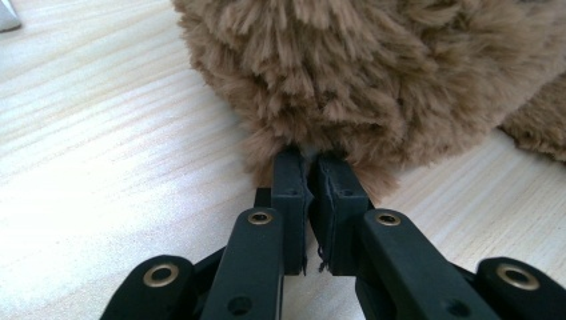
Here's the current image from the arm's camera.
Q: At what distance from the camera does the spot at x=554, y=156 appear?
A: 14.2 centimeters.
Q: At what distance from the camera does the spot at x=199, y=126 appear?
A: 12.5 centimeters.
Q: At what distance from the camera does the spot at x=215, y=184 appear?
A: 11.2 centimeters.
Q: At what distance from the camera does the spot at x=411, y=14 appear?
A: 6.9 centimeters.
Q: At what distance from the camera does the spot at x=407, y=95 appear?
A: 7.9 centimeters.
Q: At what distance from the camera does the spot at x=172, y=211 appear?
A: 10.5 centimeters.
